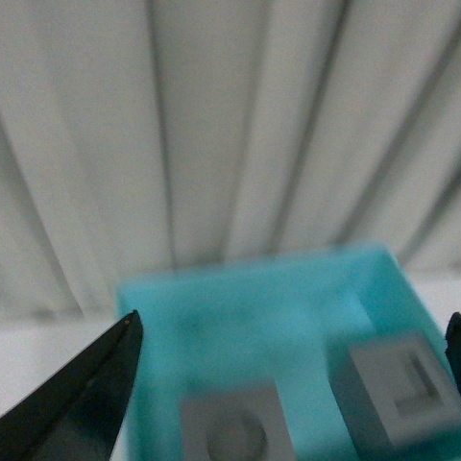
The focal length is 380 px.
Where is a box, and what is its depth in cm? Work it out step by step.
Location: (235, 424)
Endpoints: (181, 431), (285, 422)
Apparent size = sqrt((285 - 181)**2 + (431 - 422)**2) = 104 px
Actual size ~ 8.9 cm
Distance = focal length * actual size / apparent size = 380 * 8.9 / 104 = 32.5 cm
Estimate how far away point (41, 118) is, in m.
0.246
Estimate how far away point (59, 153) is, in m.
0.269
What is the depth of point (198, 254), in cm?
42.5
